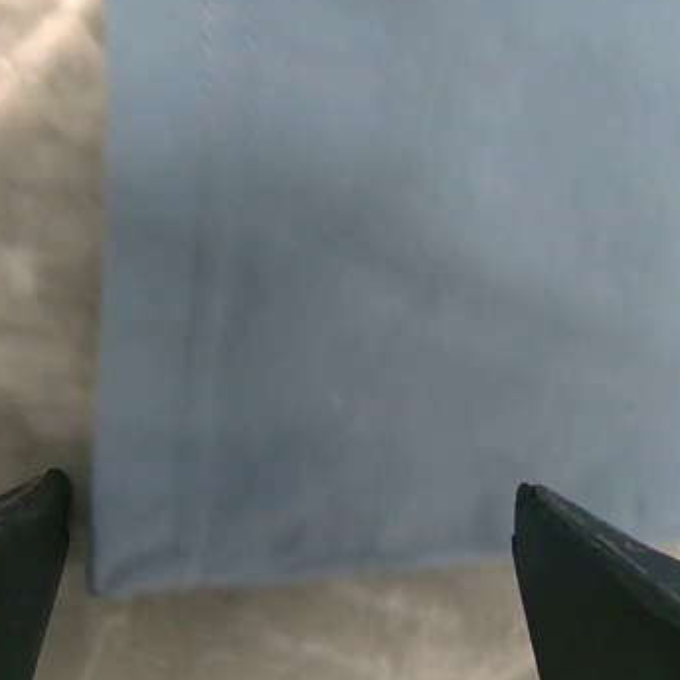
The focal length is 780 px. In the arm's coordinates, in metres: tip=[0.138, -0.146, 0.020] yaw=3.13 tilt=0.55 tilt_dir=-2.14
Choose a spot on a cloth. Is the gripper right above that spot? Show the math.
Cloth: pixel (487, 210)
Going straight down, the gripper lands at: (270, 461)
Gap right in the image ≈ 0.043 m
Gap up in the image ≈ 0.050 m
Image right, in the arm's axes = (cos(yaw), sin(yaw)) = (cos(3.13), sin(3.13)) = (-1.000, 0.012)
Image up, in the arm's axes = (-sin(yaw), cos(yaw)) = (-0.012, -1.000)
Move = gap right · image right + gap up · image up = 0.043 · (-1.000, 0.012) + 0.050 · (-0.012, -1.000) = (-0.044, -0.049) m
Goal = tip + move = (0.138, -0.146) + (-0.044, -0.049) = (0.094, -0.195) m
Distance to move = √((-0.044)² + (-0.049)²) = 0.066 m
Lined up (within 0.02 m)? 0.066 ≥ 0.02, so no
